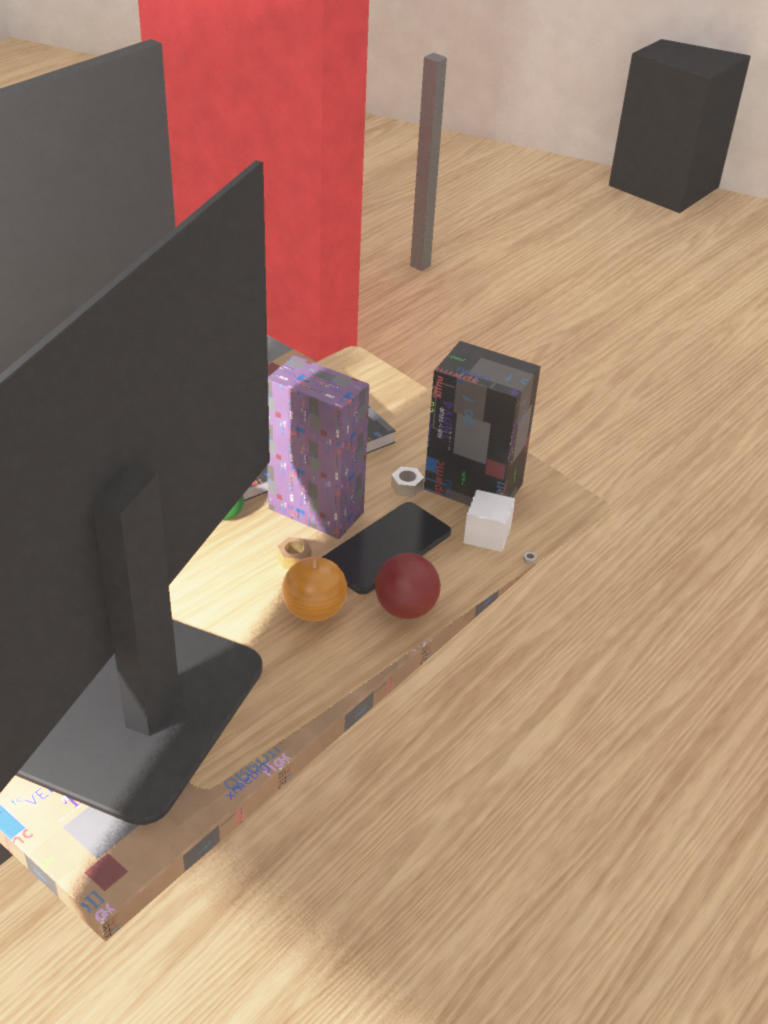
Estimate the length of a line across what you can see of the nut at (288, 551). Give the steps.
Physical span ≈ 3.6 cm
Opposite edges: (278, 557), (307, 543)
Apparent span = √((307 - 278)² + (557 - 543)²) = 32 px
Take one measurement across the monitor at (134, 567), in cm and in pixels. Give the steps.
Physical span ≈ 47.5 cm
Opposite edges: (134, 823), (135, 262)
Apparent span = √((135 - 134)² + (823 - 262)²) = 561 px
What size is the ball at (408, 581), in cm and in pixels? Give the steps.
Physical span ≈ 6.5 cm
Opposite edges: (408, 553), (408, 618)
Apparent span = 618 - 553 = 65 px
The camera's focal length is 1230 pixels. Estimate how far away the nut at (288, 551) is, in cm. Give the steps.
Distance from the camera = focal length × physical span / apparent span = 1230 × 3.6 / 32 = 138.4 cm
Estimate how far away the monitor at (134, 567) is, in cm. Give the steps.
Distance from the camera = focal length × physical span / apparent span = 1230 × 47.5 / 561 = 104.1 cm
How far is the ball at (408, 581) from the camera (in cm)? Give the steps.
Distance from the camera = focal length × physical span / apparent span = 1230 × 6.5 / 65 = 123.0 cm
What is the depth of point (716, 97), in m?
3.72
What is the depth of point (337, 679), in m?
1.19
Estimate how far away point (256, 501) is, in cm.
138.3
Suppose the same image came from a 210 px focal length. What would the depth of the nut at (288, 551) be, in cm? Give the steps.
Distance from the camera = focal length × physical span / apparent span = 210 × 3.6 / 32 = 23.6 cm
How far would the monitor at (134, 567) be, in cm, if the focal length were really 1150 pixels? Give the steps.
Distance from the camera = focal length × physical span / apparent span = 1150 × 47.5 / 561 = 97.4 cm
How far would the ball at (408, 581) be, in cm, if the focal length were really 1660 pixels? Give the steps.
Distance from the camera = focal length × physical span / apparent span = 1660 × 6.5 / 65 = 166.0 cm
